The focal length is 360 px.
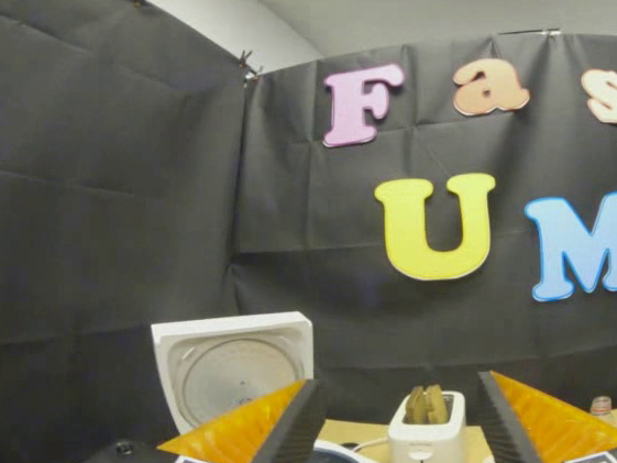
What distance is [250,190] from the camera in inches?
53.19

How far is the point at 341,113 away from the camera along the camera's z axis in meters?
1.246

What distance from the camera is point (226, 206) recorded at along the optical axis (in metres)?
1.330

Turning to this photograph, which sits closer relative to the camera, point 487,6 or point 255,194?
point 255,194

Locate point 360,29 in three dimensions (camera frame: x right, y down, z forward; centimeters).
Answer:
(35.4, -213.2, 275.1)

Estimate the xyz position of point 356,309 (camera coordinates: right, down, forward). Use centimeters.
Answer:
(14.1, 27.2, 104.3)

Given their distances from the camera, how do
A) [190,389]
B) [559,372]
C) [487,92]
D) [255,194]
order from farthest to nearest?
[255,194] → [487,92] → [559,372] → [190,389]

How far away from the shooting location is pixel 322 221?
1.169 meters

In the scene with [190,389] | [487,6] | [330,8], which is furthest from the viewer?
[330,8]

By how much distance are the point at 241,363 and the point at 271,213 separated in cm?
81.5

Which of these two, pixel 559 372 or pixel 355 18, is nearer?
pixel 559 372

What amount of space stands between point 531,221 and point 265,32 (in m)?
2.794

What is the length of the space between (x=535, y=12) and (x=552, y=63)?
6.253ft

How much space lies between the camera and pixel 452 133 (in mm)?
1009

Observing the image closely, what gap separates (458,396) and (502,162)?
2.479ft

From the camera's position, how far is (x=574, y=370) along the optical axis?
0.699 meters

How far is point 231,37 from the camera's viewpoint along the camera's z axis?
221.9 centimetres

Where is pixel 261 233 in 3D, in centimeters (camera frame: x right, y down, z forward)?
(-17.4, 0.9, 127.5)

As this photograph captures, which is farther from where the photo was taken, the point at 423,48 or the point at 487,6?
the point at 487,6

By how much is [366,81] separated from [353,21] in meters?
2.072

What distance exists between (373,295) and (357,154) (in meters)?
0.538

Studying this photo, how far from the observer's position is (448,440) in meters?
0.481

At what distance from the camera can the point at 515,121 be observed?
35.72 inches
